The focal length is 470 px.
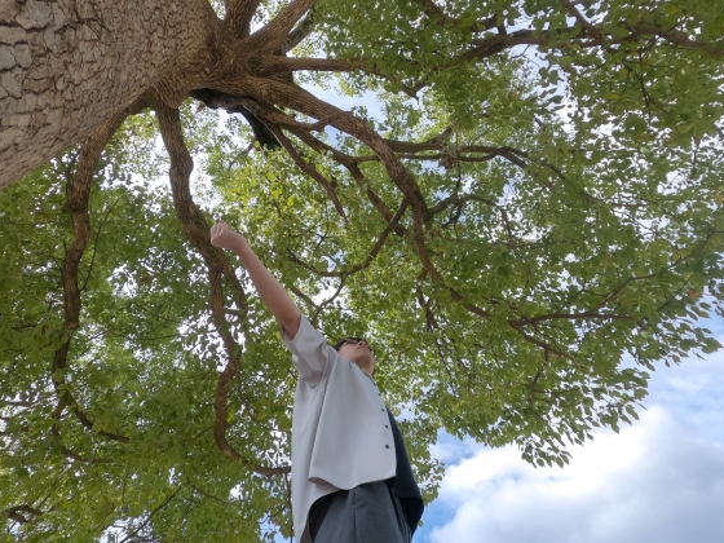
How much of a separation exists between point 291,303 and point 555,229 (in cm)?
366

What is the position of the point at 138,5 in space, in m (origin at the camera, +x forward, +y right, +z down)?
(2.43, -1.18, -1.40)

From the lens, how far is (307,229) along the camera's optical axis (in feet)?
21.7

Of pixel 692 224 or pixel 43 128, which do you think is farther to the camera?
pixel 692 224

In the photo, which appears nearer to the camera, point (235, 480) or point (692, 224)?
point (692, 224)

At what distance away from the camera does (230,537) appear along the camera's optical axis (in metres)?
5.54

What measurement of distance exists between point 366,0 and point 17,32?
410cm

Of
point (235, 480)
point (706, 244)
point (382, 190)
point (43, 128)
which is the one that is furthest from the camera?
point (382, 190)

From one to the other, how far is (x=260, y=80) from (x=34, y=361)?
369 centimetres

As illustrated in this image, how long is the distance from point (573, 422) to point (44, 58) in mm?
6211

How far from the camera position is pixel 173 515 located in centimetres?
619

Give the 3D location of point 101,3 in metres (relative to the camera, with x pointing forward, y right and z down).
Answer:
(2.00, -1.14, -1.17)

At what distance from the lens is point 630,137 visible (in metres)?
4.22

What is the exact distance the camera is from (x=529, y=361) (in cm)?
594

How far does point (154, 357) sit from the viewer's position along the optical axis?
8317 mm

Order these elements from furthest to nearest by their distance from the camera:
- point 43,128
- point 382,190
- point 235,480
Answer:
point 382,190 > point 235,480 > point 43,128

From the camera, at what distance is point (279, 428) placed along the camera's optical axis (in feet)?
16.7

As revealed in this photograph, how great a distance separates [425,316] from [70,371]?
4.44 metres

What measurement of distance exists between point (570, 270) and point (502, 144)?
3299 millimetres

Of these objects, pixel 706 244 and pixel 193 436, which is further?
pixel 193 436

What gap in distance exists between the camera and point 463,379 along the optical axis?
6807 millimetres

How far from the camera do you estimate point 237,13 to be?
16.0 ft

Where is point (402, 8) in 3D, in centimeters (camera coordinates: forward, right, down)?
(466, 40, -262)
